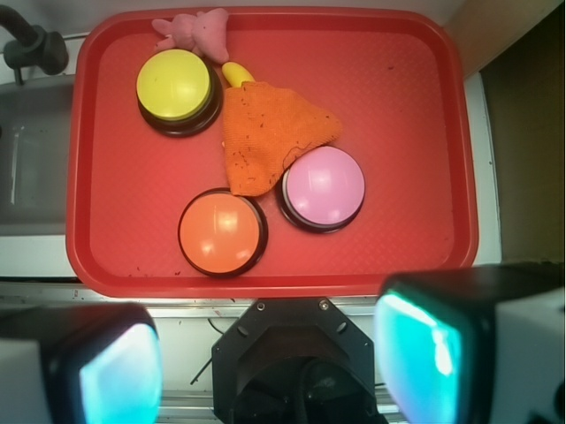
Which way should the wrist camera pan, left or right, to bring the red tray at pixel <407, 115> to the middle of the image?
Right

To move the red tray at pixel <407, 115> toward the middle of the image, do I slide it left or right?
Left

